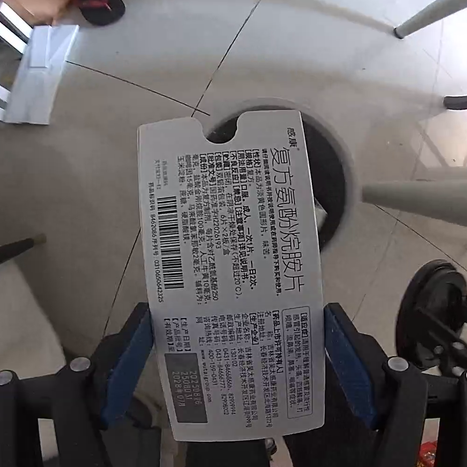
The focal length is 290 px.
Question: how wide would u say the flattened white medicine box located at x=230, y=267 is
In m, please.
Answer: 0.075 metres wide.

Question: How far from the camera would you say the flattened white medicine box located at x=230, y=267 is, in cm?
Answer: I'd say 11.6 centimetres.

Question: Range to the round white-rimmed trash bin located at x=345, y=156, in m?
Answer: Looks like 0.358 metres.

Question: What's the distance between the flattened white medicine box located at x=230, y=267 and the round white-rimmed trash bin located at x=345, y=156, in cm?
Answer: Best guess: 30.6 centimetres.

